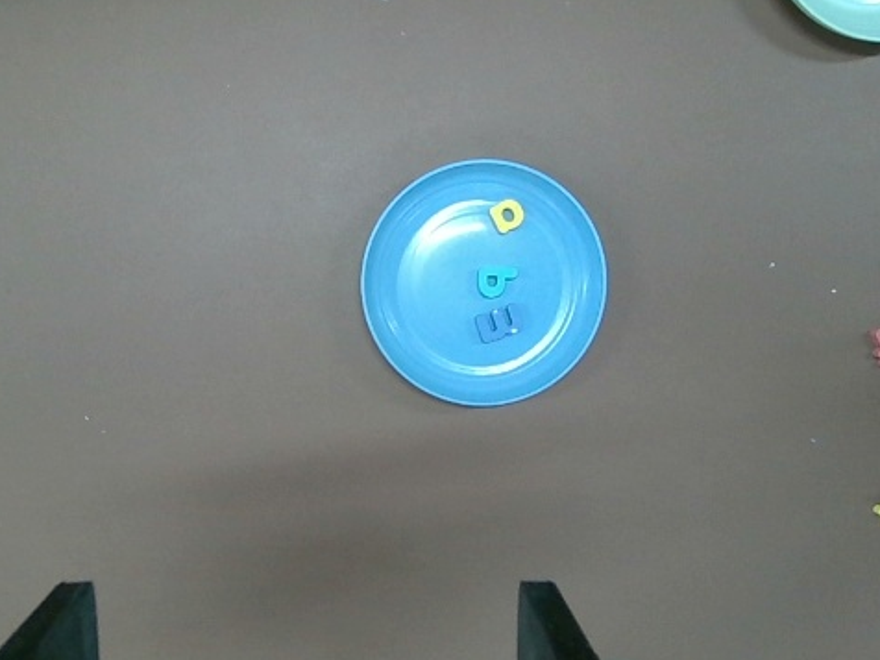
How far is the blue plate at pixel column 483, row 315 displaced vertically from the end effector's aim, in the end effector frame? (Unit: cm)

up: 3.5

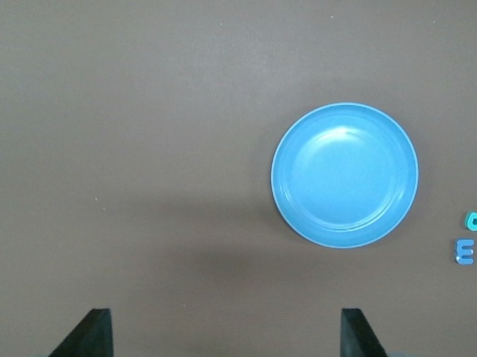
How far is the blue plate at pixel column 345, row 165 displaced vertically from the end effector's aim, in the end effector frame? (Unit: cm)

up: 3.7

